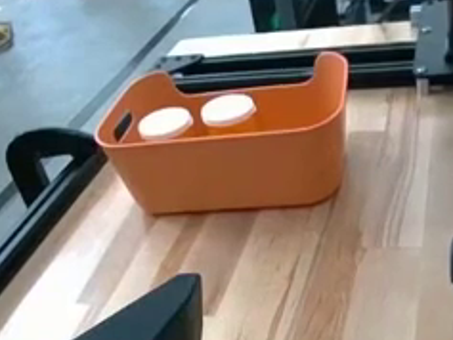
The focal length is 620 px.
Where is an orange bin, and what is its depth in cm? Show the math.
Pixel: (272, 167)
Edge pixels: (107, 153), (345, 124)
Span in the image = √((345 - 107)² + (153 - 124)²) = 240 px
Real span ≈ 18.4 cm
Depth = focal length × real span / span in the image = 620 × 18.4 / 240 = 47.5 cm
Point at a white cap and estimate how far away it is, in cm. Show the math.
Pixel: (230, 107)
Edge pixels: (201, 117), (255, 103)
Span in the image = √((255 - 201)² + (117 - 103)²) = 56 px
Real span ≈ 4.7 cm
Depth = focal length × real span / span in the image = 620 × 4.7 / 56 = 52.0 cm
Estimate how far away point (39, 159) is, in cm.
60.7
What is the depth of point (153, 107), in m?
0.58
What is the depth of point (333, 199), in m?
0.50
